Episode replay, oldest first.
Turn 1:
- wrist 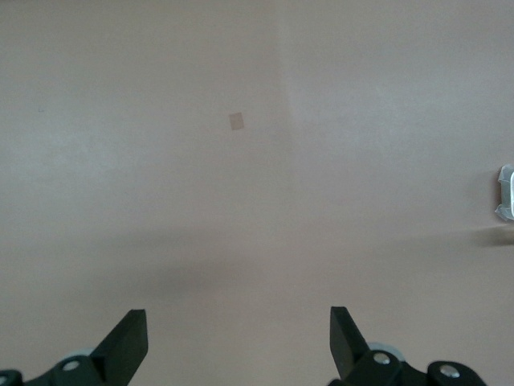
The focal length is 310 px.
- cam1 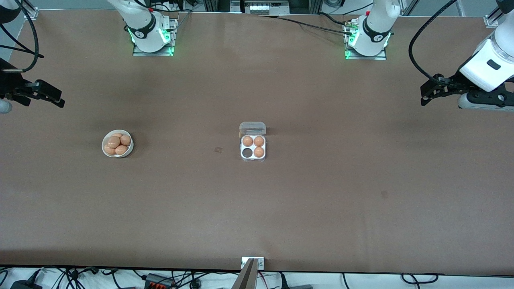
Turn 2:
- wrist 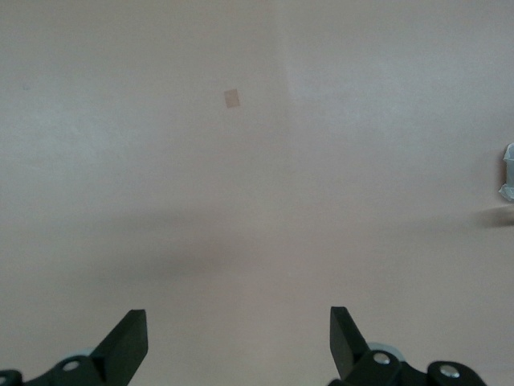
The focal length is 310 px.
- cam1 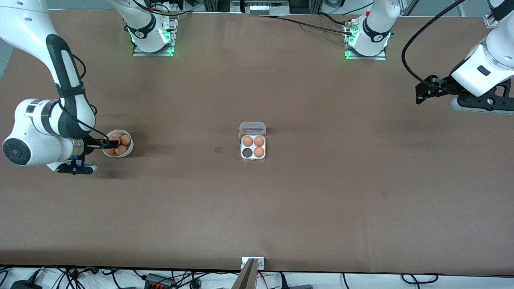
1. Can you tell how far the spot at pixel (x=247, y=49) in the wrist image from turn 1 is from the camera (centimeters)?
Around 55.6 cm.
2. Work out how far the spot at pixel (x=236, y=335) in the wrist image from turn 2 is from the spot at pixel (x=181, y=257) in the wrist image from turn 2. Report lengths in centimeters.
Around 19.0 cm.
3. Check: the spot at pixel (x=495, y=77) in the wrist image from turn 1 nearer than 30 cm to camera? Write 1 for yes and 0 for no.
0
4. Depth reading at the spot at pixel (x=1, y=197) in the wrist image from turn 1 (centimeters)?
Around 59.3 cm.
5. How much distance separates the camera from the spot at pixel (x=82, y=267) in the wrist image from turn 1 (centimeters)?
Around 60.2 cm.
